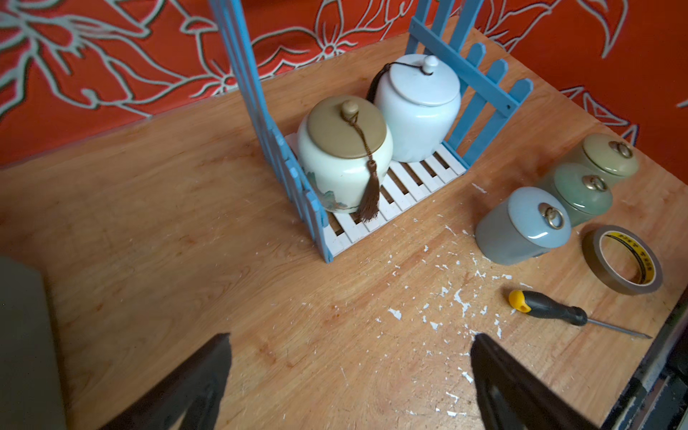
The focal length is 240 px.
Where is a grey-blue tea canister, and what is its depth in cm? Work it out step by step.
Position in the image: (526, 227)
Endpoints: (508, 197), (534, 256)
Size in pixels = √((534 - 508)² + (256 - 197)²) = 64 px
True size ≈ 7.8 cm
Depth = focal length · true size / size in pixels = 240 · 7.8 / 64 = 29.2 cm
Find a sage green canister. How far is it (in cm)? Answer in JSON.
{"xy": [572, 182], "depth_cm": 32.8}
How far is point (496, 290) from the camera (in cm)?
34.5
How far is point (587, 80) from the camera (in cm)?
58.0
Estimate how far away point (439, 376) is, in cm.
29.1
